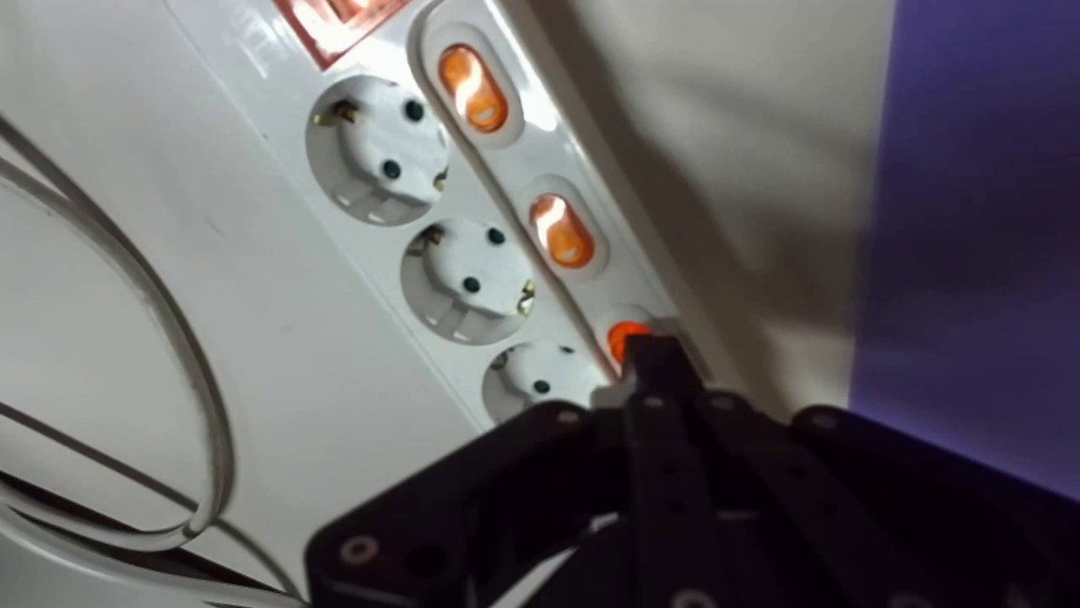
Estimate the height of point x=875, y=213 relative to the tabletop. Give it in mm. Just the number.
0
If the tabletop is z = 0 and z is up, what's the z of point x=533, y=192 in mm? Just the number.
31
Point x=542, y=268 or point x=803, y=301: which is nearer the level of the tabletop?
point x=803, y=301
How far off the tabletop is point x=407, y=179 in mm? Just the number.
23
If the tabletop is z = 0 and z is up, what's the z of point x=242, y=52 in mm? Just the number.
33
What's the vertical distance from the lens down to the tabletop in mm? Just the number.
191
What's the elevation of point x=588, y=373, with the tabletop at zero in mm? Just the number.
30
